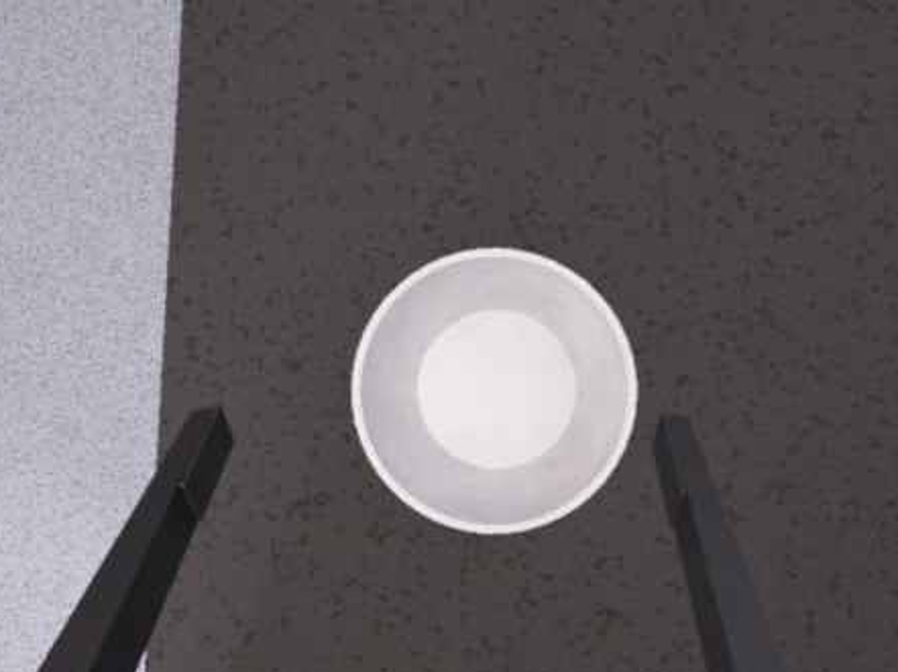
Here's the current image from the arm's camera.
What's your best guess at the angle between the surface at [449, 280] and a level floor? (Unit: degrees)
About 80°.
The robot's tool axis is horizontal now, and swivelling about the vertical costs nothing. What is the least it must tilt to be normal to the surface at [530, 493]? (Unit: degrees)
About 15°.
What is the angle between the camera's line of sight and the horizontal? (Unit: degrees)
About 83°.
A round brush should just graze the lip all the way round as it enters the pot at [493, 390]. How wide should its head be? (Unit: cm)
About 16.0 centimeters.
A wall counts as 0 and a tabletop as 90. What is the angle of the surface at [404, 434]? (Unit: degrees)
About 17°.
